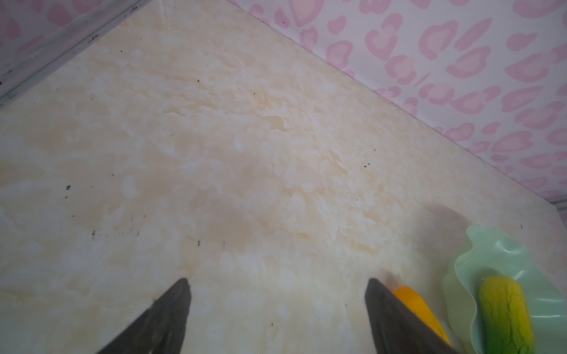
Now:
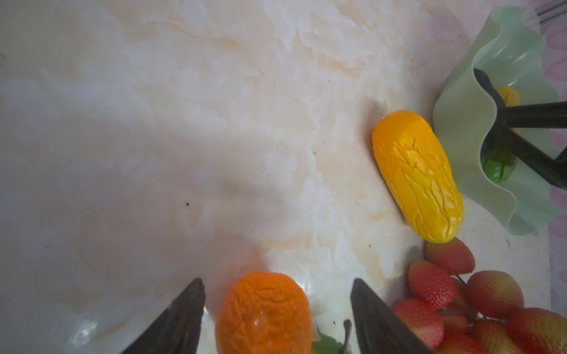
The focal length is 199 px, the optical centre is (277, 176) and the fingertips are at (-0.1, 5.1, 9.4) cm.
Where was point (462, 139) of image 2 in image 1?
[460, 317]
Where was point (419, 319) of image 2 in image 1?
out of view
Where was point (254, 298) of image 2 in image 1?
out of view
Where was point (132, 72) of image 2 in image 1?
[262, 249]
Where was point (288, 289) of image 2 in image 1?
out of view
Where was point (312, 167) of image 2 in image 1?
[344, 315]
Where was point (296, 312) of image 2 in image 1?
out of view
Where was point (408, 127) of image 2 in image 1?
[410, 302]
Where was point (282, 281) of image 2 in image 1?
out of view
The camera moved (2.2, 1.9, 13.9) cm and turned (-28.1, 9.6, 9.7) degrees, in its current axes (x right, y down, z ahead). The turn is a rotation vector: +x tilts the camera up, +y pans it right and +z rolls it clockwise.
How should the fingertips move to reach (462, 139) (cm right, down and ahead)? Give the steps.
Same point in image 1: (460, 317)
Lens distortion: small
Without the rotation = (460, 317) rotated by (28.1, -9.6, -9.7) degrees = (395, 173)
Parallax in x = 395 - 462 = -67 px
Pixels from centre = 395 - 277 = 118 px
Depth = (focal length · move right - pixels from centre · move ahead) / parallax = (199 · 2.2 - 118 · 13.9) / (-67) = (437.8 - 1640.2) / (-67) = -1202.4 / (-67) = 17.9 cm
Right of the camera ≈ 16.7 cm
Down from the camera ≈ -3.1 cm
Offset = (right, down, depth) - fingertips = (16.7, -3.1, 17.9) - (-0.1, 5.1, 9.4) = (16.8, -8.2, 8.5) cm
Would closing now pinch that exact spot? no
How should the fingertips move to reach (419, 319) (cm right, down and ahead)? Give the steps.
Same point in image 1: out of view, so can't triangulate
Depth by eye ≈ 16.7 cm
Right of the camera ≈ 12.0 cm
Down from the camera ≈ 11.3 cm
Offset = (right, down, depth) - fingertips = (12.0, 11.3, 16.7) - (-0.1, 5.1, 9.4) = (12.1, 6.2, 7.3) cm
Would closing now pinch that exact spot? no
